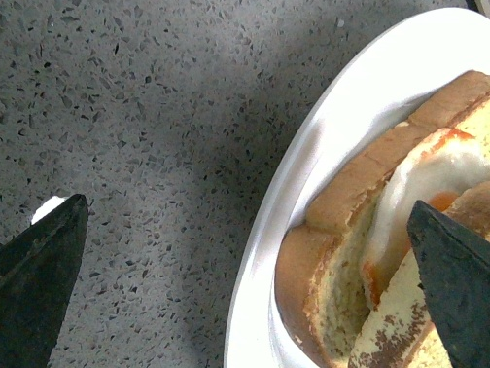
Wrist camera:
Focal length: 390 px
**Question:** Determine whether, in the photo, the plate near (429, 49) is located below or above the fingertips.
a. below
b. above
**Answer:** b

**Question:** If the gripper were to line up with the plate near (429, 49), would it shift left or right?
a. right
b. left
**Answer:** a

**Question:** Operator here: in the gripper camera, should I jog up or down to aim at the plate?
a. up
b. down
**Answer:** a

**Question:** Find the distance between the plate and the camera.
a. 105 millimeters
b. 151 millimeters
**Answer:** b

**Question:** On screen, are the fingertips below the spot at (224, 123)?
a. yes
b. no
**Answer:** a

